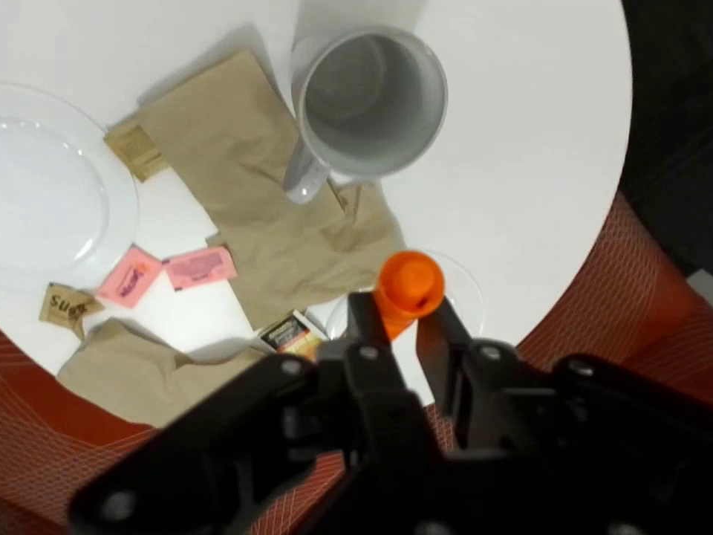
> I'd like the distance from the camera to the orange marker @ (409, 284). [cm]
15.3
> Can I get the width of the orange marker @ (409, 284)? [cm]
2.1
